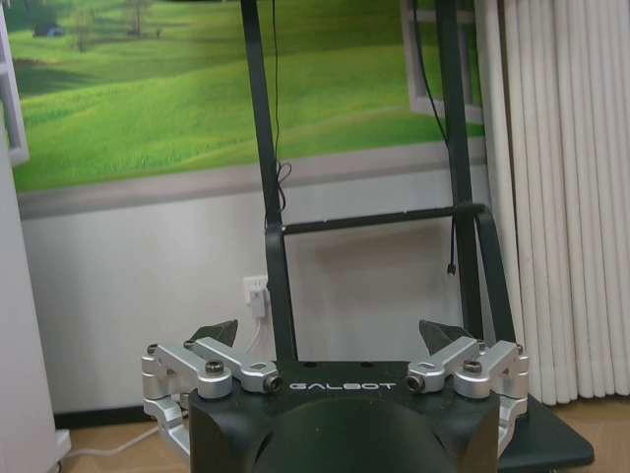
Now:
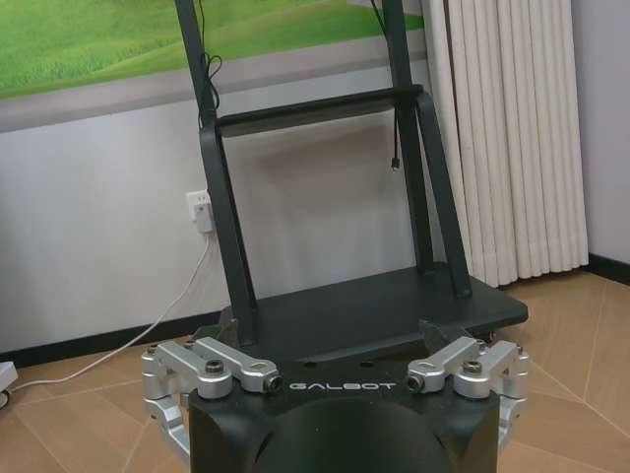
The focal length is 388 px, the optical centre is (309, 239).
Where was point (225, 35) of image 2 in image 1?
[295, 136]
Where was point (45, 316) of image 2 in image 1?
[101, 382]
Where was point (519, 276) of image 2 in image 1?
[579, 394]
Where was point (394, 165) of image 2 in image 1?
[449, 270]
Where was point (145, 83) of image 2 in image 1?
[217, 175]
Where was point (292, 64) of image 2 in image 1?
[355, 164]
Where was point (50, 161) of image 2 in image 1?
[125, 239]
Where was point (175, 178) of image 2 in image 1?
[235, 263]
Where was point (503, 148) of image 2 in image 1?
[564, 261]
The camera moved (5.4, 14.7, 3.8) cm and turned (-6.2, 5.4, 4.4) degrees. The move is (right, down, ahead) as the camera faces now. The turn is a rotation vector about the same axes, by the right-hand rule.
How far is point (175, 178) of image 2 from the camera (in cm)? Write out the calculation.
In image 1: (235, 263)
Lens distortion: small
Without the rotation = (235, 263) rotated by (6.2, -5.4, -4.4) degrees = (197, 228)
Disparity in y = 228 - 178 = 50 px
Pixels from centre = 228 - 239 = -11 px
Depth = (focal length × move down - pixels from centre × move ahead) / disparity = (388 × 14.7 - (-11) × 3.8) / 50 = (5703.6 - (-41.8)) / 50 = 5745.4 / 50 = 114.9 cm
